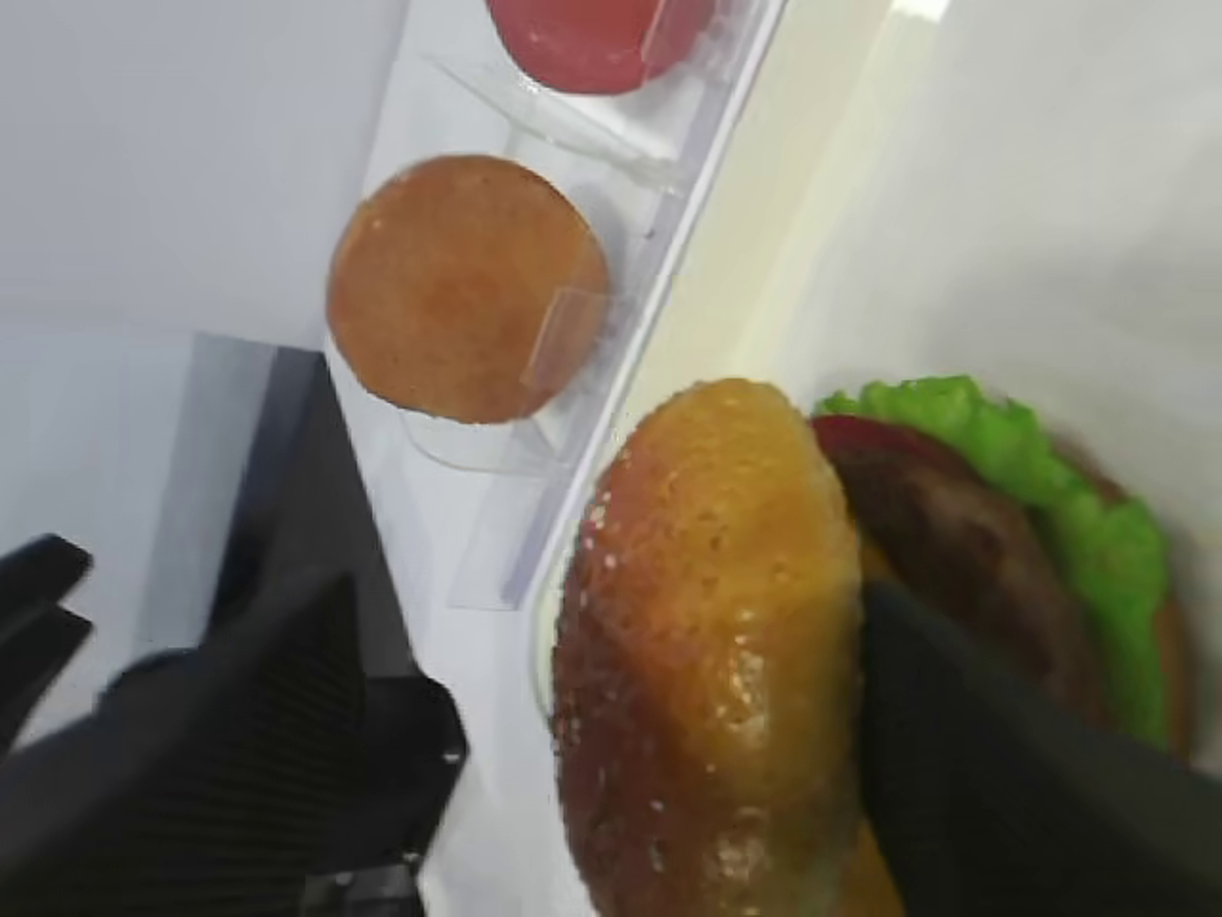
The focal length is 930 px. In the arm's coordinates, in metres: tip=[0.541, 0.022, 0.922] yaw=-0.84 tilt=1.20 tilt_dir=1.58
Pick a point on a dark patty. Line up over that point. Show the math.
Dark patty: at (965, 554)
Going straight down, the gripper lands at: (612, 620)
Error right in the picture ≈ 0.004 m
Error up in the picture ≈ 0.014 m
Picture right, in the arm's axes = (cos(yaw), sin(yaw)) = (cos(-0.84), sin(-0.84)) = (0.667, -0.745)
Picture up, in the arm's axes = (-sin(yaw), cos(yaw)) = (0.745, 0.667)
Move = error right × picture right + error up × picture up = 0.004 × (0.667, -0.745) + 0.014 × (0.745, 0.667) = (0.013, 0.006) m
Target = tip + move = (0.541, 0.022) + (0.013, 0.006) = (0.554, 0.028) m
Length of the move = √(0.013² + 0.006²) = 0.014 m
Lined up before moving (within 0.02 m)? 0.014 < 0.02, so yes
